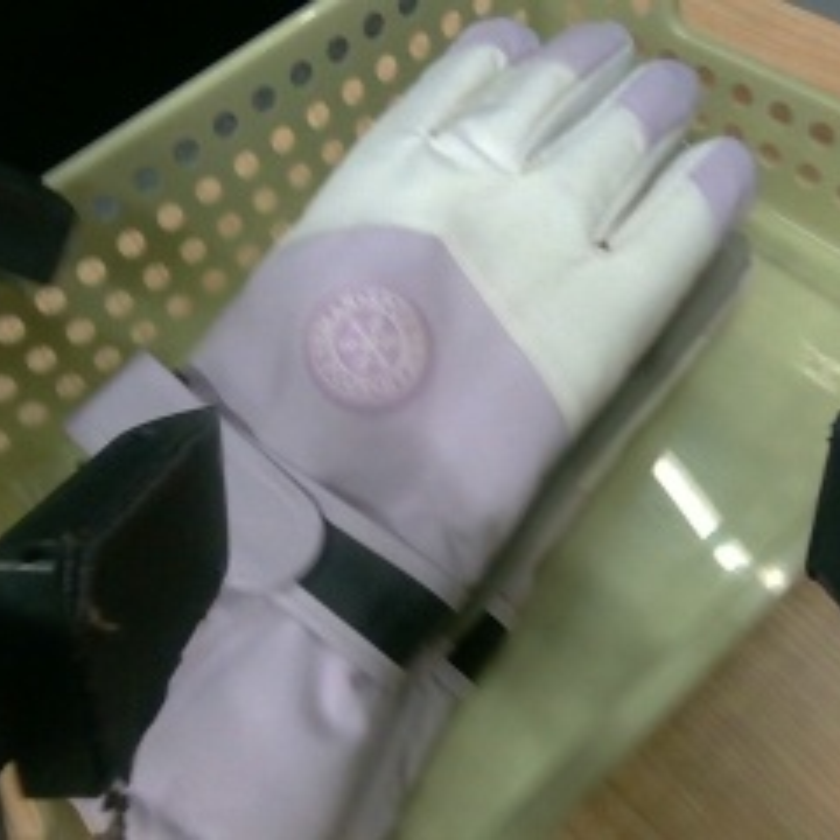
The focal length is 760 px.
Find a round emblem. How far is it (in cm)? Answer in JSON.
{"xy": [369, 334], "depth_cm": 17.5}
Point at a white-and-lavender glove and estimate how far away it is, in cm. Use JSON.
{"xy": [432, 334], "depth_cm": 17.9}
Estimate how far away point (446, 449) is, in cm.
17.2
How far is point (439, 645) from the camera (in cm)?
17.4
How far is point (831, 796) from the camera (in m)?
0.18
